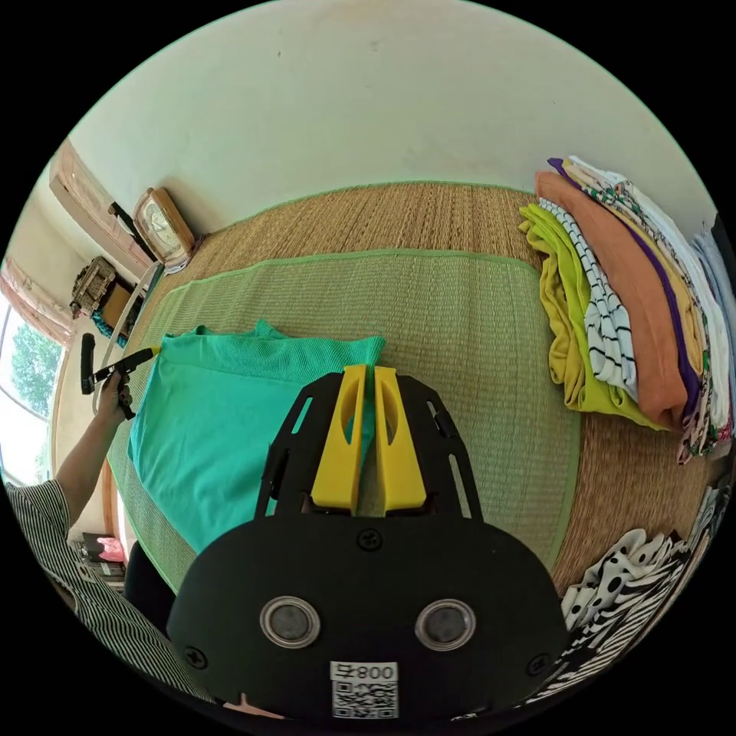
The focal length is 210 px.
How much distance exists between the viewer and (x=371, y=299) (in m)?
0.276

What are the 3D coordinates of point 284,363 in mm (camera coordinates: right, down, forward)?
(-105, -12, 250)

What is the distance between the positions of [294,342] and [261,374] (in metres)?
0.068

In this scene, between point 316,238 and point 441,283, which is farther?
point 316,238

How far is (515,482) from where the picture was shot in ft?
0.526

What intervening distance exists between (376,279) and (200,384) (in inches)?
13.24

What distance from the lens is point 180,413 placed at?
0.967ft

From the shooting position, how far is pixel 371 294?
0.916ft

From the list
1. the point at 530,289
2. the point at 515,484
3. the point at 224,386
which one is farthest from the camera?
the point at 224,386

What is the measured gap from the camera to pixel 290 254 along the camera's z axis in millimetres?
376

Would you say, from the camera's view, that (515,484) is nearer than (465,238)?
Yes

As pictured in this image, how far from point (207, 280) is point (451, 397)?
649 mm

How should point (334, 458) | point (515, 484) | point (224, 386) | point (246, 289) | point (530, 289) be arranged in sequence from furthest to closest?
1. point (246, 289)
2. point (224, 386)
3. point (530, 289)
4. point (515, 484)
5. point (334, 458)

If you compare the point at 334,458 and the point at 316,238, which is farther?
the point at 316,238

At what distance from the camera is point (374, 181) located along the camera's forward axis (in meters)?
0.395

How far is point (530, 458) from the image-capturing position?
0.537 ft

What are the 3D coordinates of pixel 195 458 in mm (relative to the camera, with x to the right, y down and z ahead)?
(-270, 130, 251)

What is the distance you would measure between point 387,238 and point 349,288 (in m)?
0.122

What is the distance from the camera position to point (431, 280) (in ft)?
0.876

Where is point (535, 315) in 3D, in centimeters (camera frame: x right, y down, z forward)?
(19.7, -6.9, 20.8)

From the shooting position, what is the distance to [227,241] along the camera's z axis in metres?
0.522

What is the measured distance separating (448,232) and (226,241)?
0.660 metres

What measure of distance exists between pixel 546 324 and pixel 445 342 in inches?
5.16
